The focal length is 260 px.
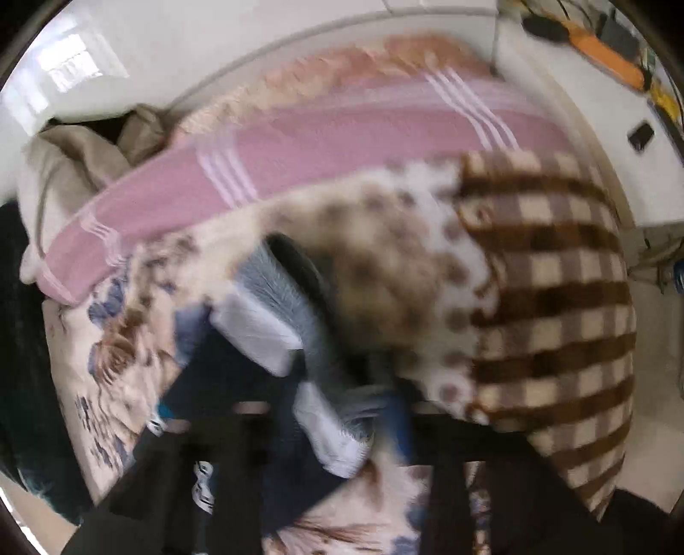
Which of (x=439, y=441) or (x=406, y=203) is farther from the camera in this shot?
(x=406, y=203)

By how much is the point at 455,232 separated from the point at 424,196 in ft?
0.09

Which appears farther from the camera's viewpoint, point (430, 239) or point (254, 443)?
point (430, 239)

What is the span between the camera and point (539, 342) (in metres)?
0.11

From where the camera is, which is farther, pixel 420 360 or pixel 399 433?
pixel 420 360

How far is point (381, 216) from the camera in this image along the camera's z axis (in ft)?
0.47

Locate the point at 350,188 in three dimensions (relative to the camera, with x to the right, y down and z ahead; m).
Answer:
(0.005, -0.059, 0.144)

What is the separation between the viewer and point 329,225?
5.78 inches

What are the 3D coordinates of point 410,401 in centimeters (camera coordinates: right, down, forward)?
(2.5, 4.1, 8.9)

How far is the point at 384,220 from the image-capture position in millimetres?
142

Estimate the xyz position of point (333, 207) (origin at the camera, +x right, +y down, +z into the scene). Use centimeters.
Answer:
(-0.5, -4.8, 14.6)

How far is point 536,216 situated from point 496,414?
11.5cm

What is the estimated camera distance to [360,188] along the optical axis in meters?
0.14

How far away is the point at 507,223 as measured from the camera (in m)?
0.12

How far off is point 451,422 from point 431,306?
0.07m

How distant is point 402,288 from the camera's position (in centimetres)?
14.0

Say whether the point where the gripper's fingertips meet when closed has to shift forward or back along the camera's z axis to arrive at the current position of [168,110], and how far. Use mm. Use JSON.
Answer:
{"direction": "forward", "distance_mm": 92}

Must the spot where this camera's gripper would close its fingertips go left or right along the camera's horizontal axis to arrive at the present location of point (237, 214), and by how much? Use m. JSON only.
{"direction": "left", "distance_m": 0.070}

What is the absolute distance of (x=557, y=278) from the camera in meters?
0.11

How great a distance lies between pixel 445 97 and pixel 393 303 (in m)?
0.13

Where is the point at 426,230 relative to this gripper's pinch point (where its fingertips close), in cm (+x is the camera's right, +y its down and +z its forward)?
(4.6, -7.0, 0.8)

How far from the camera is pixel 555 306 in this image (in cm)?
11.1

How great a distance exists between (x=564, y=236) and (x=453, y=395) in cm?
11.3

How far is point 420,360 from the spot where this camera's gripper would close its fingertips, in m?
0.04

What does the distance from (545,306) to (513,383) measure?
0.152 feet
